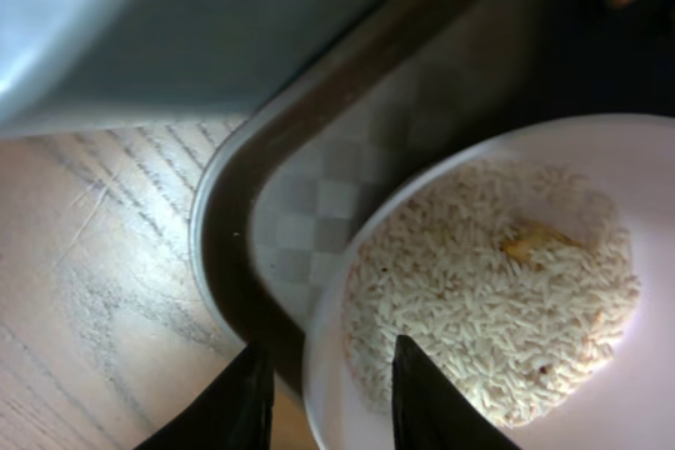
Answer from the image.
<question>Give the lateral move that would center the gripper on the white bowl at pixel <651, 404>.</question>
<answer>right 9.6 centimeters</answer>
<question>In the robot's wrist image, does the tool tip move up or down to aim at the white bowl at pixel <651, 404>?</question>
<answer>down</answer>
<question>How far must you still advance to be level with the white bowl at pixel <651, 404>?</question>
<answer>about 1.5 centimeters</answer>
